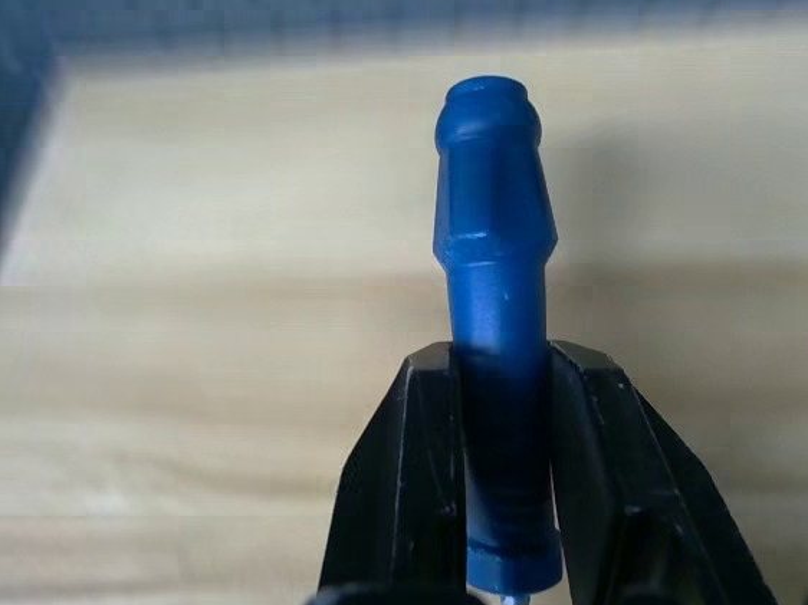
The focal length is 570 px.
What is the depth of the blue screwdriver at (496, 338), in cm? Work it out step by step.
Actual span: about 8.7 cm
Edge pixels: (493, 76), (500, 593)
Span in the image = sqrt((500 - 493)^2 + (593 - 76)^2) = 517 px
Depth = focal length * actual span / span in the image = 570 * 8.7 / 517 = 9.6 cm
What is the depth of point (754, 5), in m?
0.22
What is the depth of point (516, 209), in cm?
9.3
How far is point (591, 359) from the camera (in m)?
0.09
